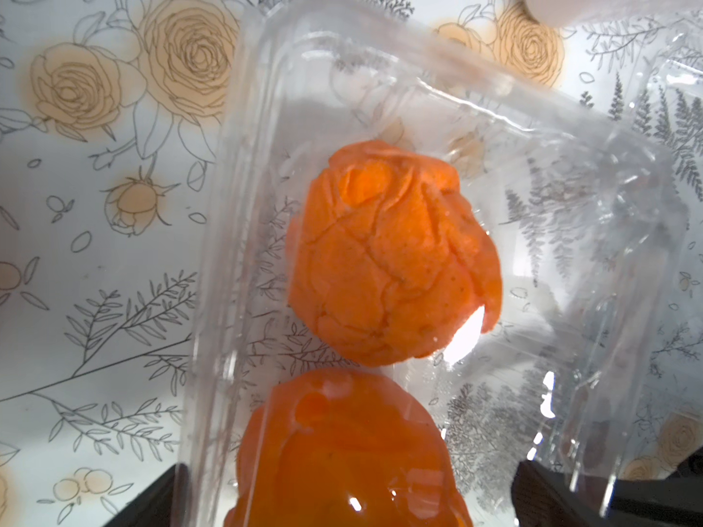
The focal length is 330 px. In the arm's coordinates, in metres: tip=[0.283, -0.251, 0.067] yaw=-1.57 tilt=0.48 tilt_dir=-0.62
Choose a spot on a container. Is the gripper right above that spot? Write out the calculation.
Container: at (340, 78)
Where the gripper would land: (350, 475)
Offset right in the picture ≈ 0.011 m (as if seen from straight overhead; perspective puts the point's pixel left of the landing spot)
Offset up in the picture ≈ 0.127 m
Picture right, in the arm's axes = (cos(yaw), sin(yaw)) = (cos(-1.57), sin(-1.57)) = (0.001, -1.000)
Picture up, in the arm's axes = (-sin(yaw), cos(yaw)) = (1.000, 0.001)
Move = offset right × picture right + offset up × picture up = 0.011 × (0.001, -1.000) + 0.127 × (1.000, 0.001) = (0.127, -0.011) m
Goal = tip + move = (0.283, -0.251) + (0.127, -0.011) = (0.410, -0.262) m
Length of the move = √(0.127² + (-0.011)²) = 0.127 m
Lined up (within 0.02 m)? 0.127 ≥ 0.02, so no
